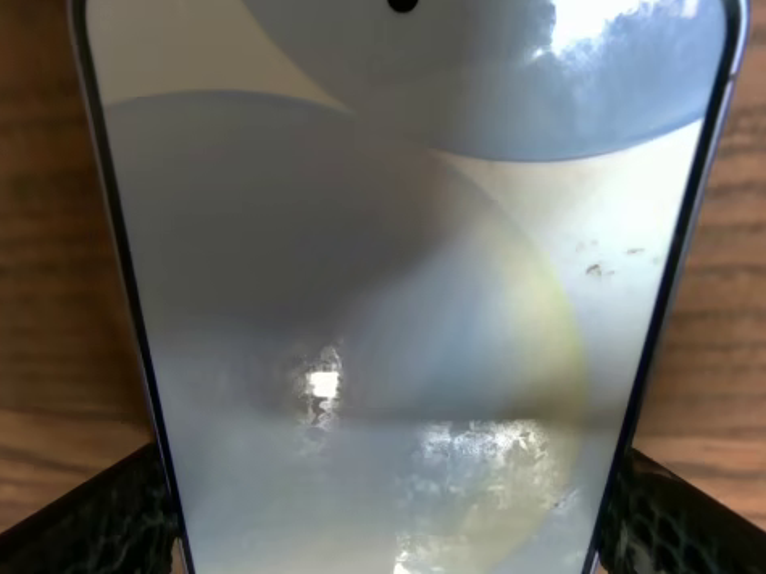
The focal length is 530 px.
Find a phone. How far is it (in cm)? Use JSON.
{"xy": [403, 163], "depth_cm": 6.4}
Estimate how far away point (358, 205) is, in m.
0.066
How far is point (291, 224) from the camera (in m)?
0.067
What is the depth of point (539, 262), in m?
0.069
